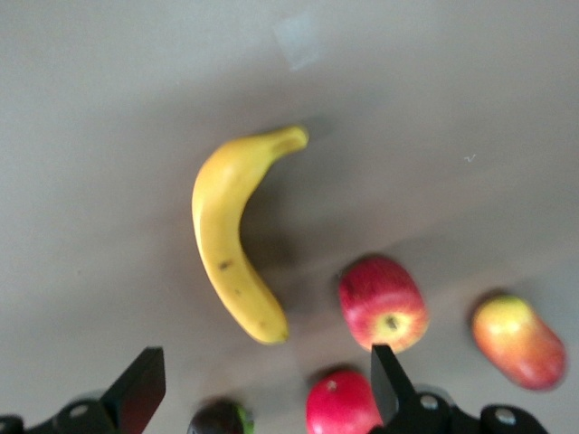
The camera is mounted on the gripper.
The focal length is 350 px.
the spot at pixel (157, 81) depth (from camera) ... 230mm
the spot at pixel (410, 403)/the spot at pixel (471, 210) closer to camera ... The spot at pixel (410, 403)
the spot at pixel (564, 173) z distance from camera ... 288mm
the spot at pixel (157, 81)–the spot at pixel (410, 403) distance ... 229mm
